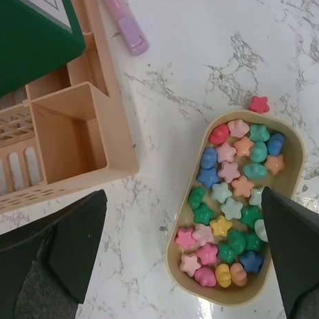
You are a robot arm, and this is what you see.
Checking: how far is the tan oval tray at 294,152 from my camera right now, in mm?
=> 265 mm.
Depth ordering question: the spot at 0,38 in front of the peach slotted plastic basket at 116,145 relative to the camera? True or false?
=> True.
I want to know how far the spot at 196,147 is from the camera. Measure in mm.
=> 317 mm.
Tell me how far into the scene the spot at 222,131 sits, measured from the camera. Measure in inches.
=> 11.3 in.
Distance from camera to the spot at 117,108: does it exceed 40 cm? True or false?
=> False.
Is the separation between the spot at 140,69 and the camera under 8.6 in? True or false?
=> False.
